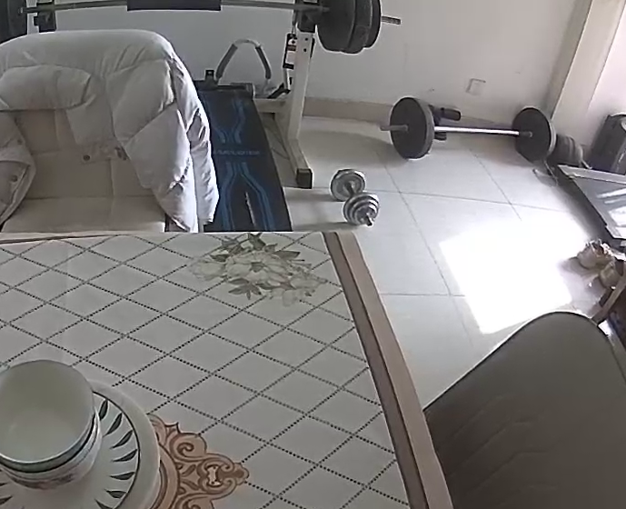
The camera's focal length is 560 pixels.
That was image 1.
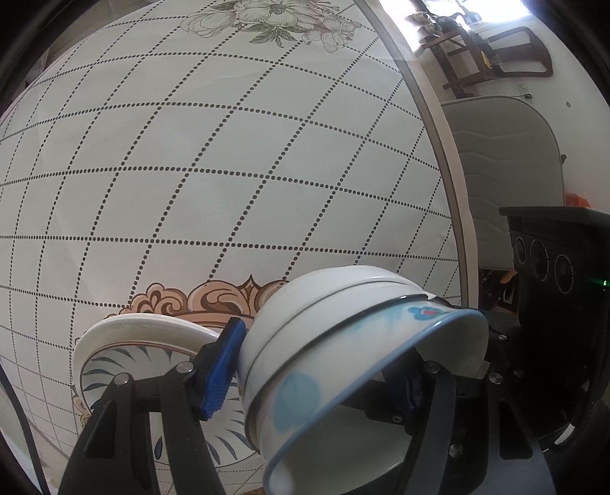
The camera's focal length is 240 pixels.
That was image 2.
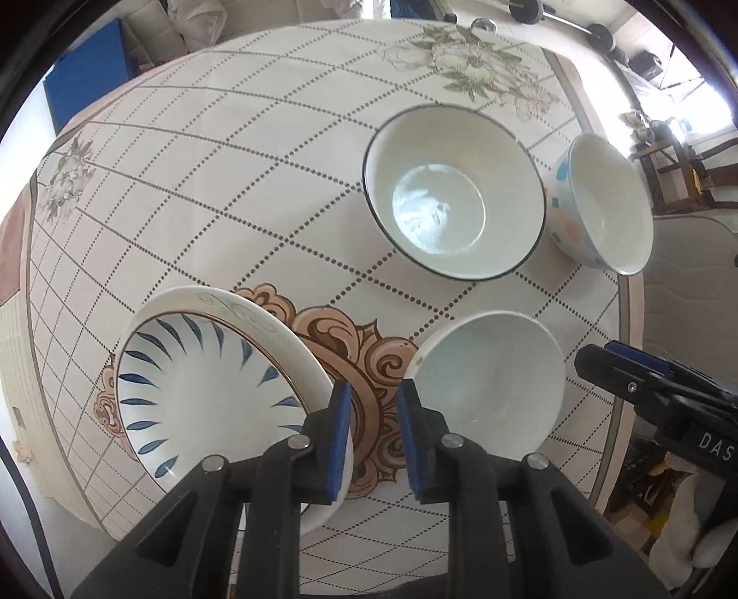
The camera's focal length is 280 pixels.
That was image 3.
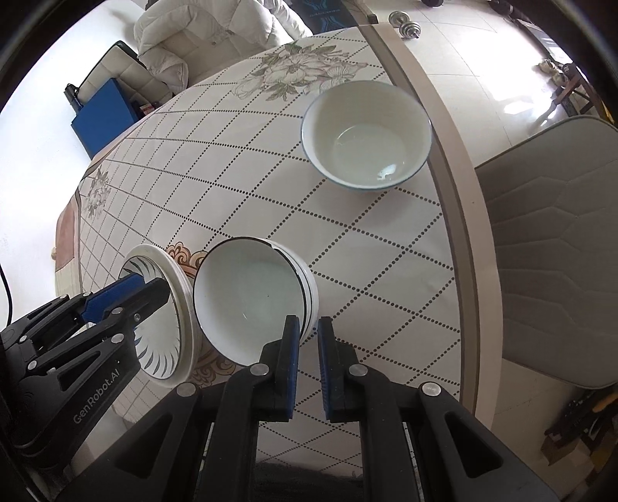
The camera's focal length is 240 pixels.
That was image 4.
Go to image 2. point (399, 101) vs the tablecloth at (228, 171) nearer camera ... the tablecloth at (228, 171)
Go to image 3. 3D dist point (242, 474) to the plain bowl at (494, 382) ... 0.6 feet
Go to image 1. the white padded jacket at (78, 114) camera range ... 3.9 feet
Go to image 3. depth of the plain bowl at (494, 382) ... 0.6 feet
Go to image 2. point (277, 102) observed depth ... 0.5 feet
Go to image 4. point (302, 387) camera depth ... 0.8 feet
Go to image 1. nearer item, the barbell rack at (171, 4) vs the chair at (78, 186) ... the chair
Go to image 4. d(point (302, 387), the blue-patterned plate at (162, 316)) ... 0.7 feet
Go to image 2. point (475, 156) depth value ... 1.2 feet
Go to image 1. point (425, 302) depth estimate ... 6.3 feet
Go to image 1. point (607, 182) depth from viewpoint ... 9.5 feet
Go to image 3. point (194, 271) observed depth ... 0.6 feet
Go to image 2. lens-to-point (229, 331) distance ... 0.3 feet
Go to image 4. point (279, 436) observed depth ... 0.9 feet
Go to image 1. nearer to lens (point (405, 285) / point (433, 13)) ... point (405, 285)
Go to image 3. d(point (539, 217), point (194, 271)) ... 0.8 feet
